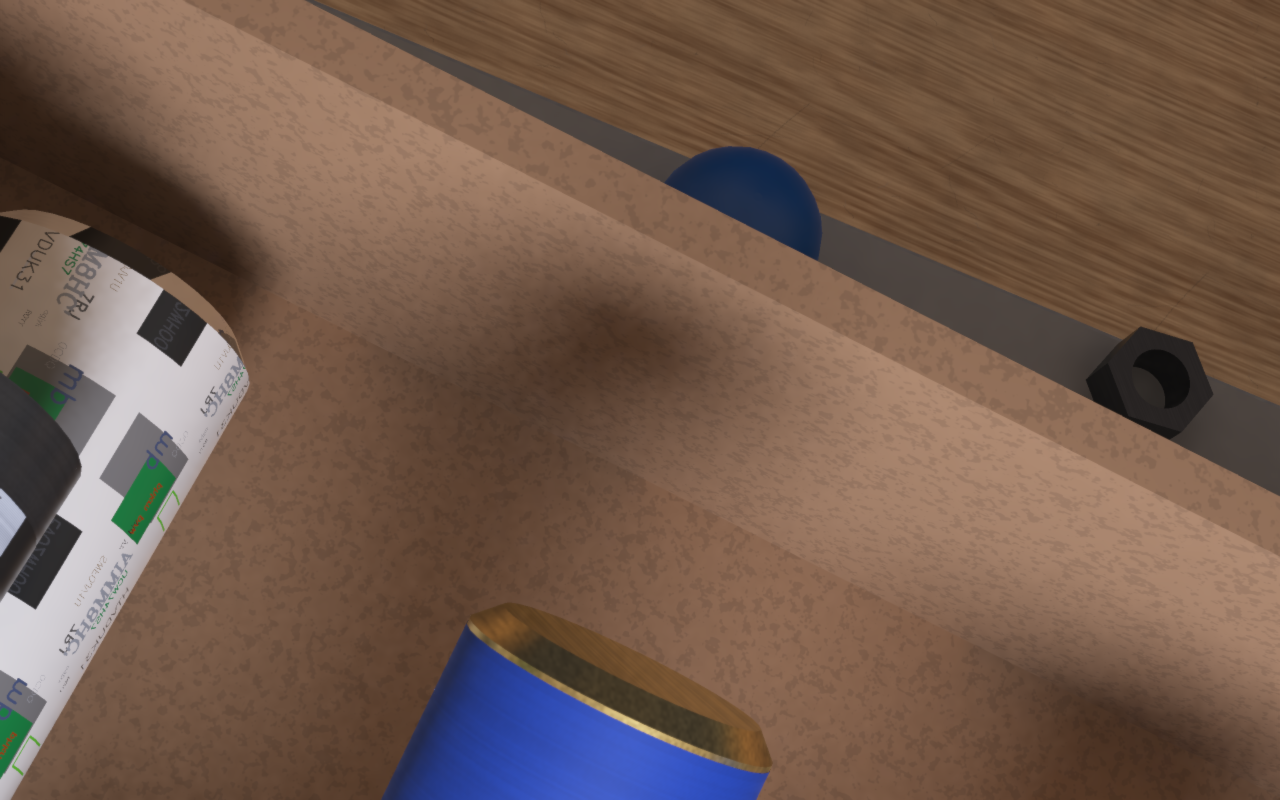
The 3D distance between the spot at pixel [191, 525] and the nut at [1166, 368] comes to 25.2 centimeters.
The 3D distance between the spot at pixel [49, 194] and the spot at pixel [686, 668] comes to 18.9 centimeters.
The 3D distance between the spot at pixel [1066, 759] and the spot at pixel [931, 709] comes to 3.6 centimeters.
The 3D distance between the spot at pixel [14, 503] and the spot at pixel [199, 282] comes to 14.4 centimeters.
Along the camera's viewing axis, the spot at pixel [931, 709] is 44.0 centimeters out.
